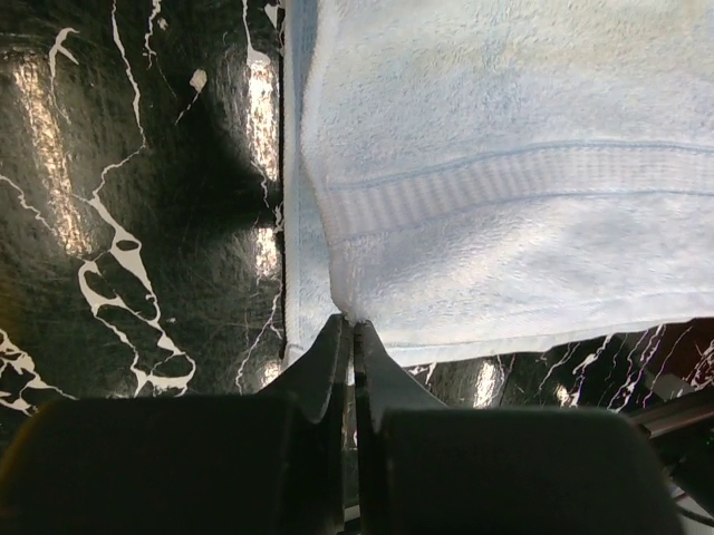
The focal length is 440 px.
Who's closer to the camera, the point at (x=310, y=44) or the towel seen at (x=501, y=167)?
Looks like the point at (x=310, y=44).
What distance separates the point at (x=244, y=253) from the towel seen at (x=501, y=167)?
Close to 0.115 m.
Compared with the point at (x=518, y=387), is the point at (x=282, y=137) farther from the camera?
no
Depth to the point at (x=244, y=253), please.
Its depth is about 0.181 m.
Where along the depth axis is the point at (x=363, y=88), counting from the camera?
Close to 0.164 m.
